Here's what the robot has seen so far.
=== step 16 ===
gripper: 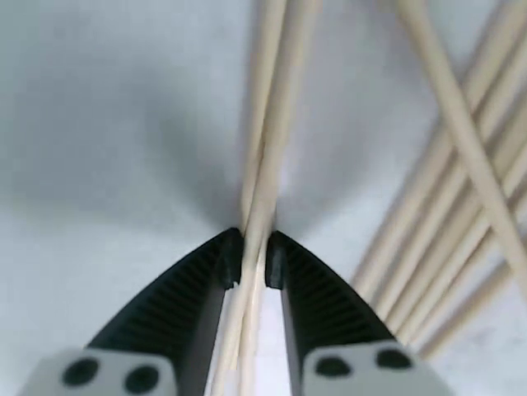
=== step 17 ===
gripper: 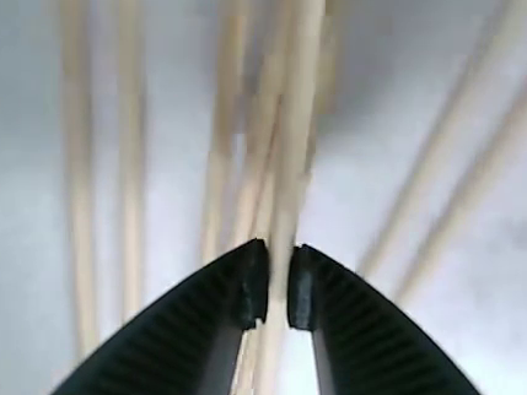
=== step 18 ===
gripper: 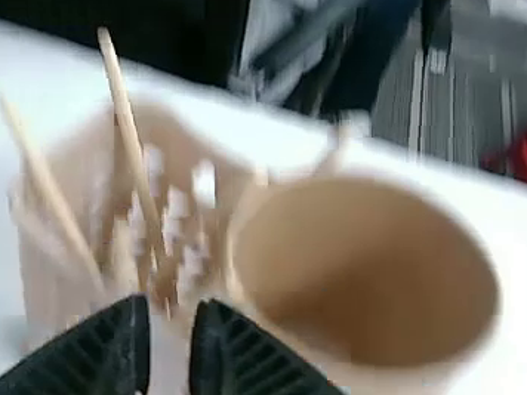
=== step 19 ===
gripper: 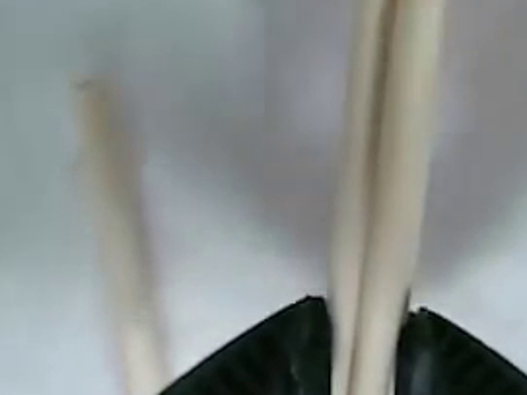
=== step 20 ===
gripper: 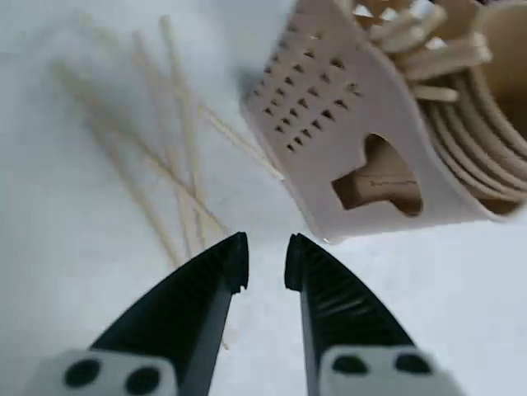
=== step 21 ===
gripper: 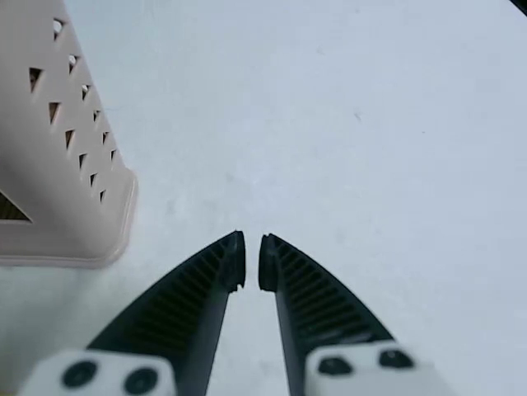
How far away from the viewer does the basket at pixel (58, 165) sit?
Depth: 5.9 inches.
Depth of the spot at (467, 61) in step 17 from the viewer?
The spot at (467, 61) in step 17 sits about 5.3 inches away.
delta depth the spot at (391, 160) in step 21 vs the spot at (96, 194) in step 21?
Approximately 3.6 inches.
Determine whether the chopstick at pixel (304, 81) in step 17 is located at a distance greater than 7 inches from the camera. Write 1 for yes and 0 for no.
0
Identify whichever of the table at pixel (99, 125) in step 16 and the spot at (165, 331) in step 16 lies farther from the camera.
The table at pixel (99, 125) in step 16.
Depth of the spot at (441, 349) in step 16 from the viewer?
I'd estimate 6.2 inches.
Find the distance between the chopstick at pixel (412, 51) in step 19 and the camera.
That's 4.9 inches.
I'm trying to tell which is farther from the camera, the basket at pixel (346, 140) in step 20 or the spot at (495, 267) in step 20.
I'd go with the spot at (495, 267) in step 20.
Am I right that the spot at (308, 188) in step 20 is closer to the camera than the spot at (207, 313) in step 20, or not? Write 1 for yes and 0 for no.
0
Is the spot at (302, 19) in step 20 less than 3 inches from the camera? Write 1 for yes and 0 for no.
0
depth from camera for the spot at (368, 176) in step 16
Close to 4.9 inches.
